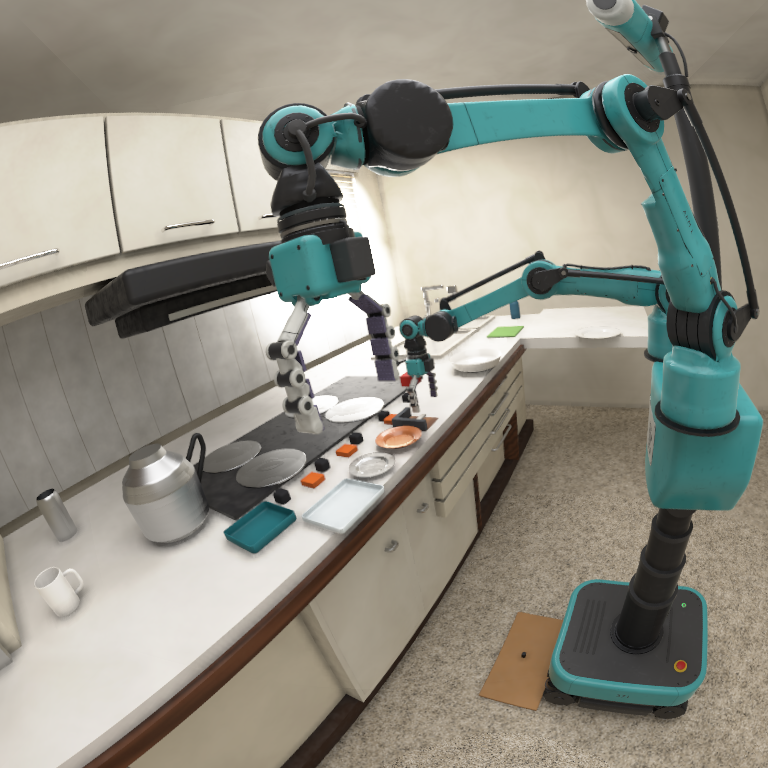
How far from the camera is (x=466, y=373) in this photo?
167.5 cm

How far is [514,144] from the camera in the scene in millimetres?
2601

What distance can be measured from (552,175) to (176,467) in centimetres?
310.7

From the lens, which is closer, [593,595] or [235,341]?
[593,595]

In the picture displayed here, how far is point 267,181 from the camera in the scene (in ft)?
4.958

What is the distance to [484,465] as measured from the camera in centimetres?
213.5

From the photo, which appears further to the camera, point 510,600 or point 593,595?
point 510,600

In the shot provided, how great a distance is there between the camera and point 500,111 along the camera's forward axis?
34.4 cm

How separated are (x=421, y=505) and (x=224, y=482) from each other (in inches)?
27.00

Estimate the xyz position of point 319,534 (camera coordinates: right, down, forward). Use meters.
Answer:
(-0.144, 0.337, 0.818)

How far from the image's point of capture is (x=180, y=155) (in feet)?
3.765

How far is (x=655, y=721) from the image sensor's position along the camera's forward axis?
28.40 inches

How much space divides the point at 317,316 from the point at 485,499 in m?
1.662

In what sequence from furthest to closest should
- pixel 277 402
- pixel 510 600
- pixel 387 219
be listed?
pixel 387 219
pixel 277 402
pixel 510 600

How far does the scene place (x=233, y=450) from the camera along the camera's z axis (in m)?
1.280

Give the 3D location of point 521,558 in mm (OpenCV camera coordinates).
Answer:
(685, 869, 1720)

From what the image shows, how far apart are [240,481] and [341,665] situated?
658 millimetres

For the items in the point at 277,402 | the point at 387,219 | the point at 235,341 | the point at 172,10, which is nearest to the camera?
the point at 172,10

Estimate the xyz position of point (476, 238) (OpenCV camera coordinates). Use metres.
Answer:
(0.791, -1.245, 3.103)

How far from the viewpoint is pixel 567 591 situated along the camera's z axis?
56.67 inches

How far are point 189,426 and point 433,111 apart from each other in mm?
2064

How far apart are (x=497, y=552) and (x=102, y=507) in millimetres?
1784
